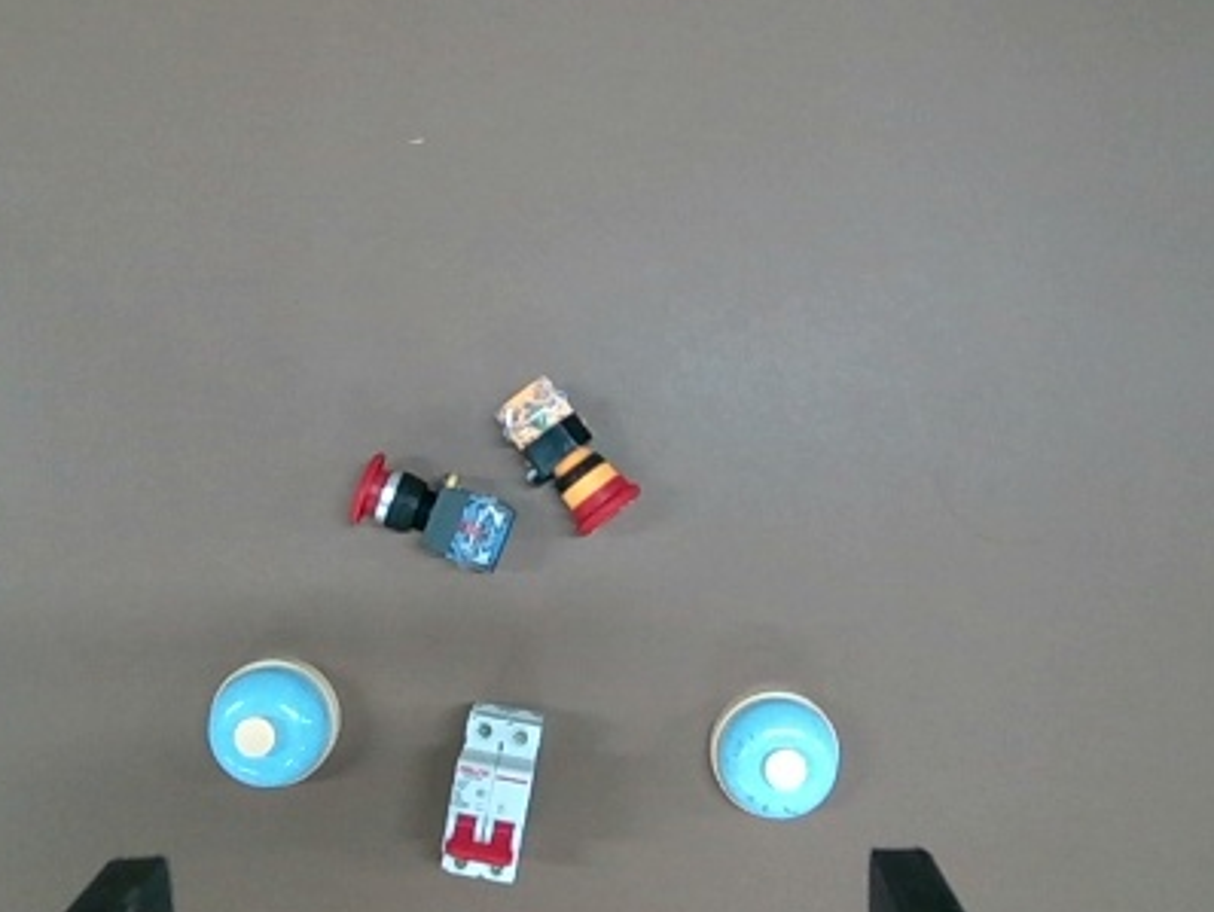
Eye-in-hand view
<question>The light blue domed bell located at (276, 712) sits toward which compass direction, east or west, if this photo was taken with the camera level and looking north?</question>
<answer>west</answer>
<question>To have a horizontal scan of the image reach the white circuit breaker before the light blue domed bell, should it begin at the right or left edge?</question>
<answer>right</answer>
